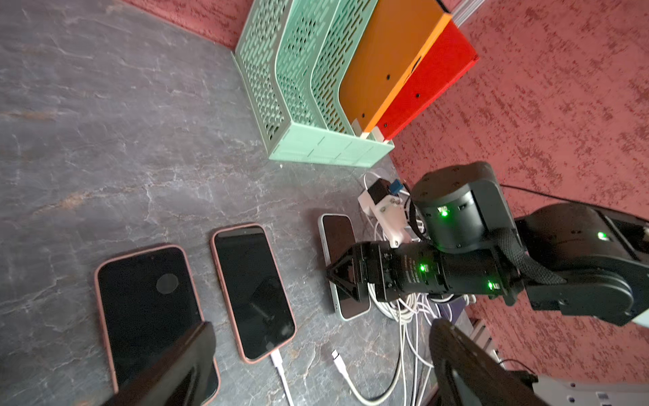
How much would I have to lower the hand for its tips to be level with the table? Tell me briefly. I'd estimate 20.8 cm.
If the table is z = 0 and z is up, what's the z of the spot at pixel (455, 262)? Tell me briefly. It's 19.4 cm up.
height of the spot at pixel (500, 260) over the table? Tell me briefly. Its height is 23.1 cm.
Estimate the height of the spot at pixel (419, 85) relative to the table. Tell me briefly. It's 21.7 cm up.
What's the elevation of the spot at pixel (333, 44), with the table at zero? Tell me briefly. Its height is 14.1 cm.
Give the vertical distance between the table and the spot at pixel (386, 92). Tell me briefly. Its height is 18.2 cm.
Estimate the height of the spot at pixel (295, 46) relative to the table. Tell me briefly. It's 10.0 cm up.
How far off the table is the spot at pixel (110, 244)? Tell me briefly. It's 0.0 cm up.
